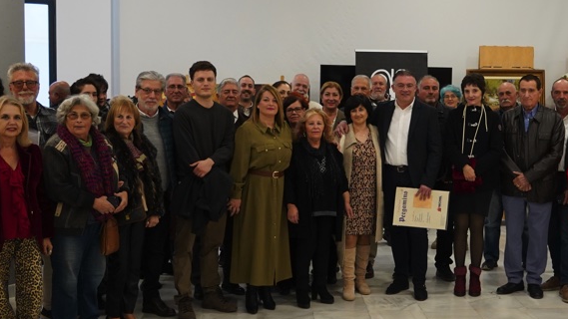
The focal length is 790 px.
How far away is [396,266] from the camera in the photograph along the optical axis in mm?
6115

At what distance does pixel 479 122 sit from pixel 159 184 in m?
2.40

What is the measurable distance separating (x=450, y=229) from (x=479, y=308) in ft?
3.04

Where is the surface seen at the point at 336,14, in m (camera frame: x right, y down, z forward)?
(0.76, -2.05, 11.09)

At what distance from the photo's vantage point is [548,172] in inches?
229

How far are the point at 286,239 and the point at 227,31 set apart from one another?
5.93 metres

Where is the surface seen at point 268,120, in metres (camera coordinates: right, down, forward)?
(-0.10, -0.27, 5.53)

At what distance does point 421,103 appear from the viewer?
5916mm

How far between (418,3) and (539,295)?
20.2 ft

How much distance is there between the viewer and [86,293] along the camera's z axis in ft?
16.2

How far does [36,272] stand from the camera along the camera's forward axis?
4514 mm

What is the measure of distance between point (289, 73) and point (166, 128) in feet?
18.9

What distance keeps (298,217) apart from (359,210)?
50 centimetres

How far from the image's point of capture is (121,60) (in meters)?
11.1

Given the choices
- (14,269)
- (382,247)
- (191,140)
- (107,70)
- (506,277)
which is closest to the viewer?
(14,269)

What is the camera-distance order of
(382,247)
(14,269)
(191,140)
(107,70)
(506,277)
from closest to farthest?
(14,269), (191,140), (506,277), (382,247), (107,70)

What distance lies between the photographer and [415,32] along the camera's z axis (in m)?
11.1

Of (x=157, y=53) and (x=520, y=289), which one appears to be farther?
(x=157, y=53)

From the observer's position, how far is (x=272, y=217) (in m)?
5.61

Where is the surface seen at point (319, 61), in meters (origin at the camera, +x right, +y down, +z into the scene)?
(0.52, -1.39, 11.13)

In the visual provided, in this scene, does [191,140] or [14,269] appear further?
[191,140]

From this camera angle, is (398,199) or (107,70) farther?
(107,70)

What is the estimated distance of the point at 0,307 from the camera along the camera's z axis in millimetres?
4499
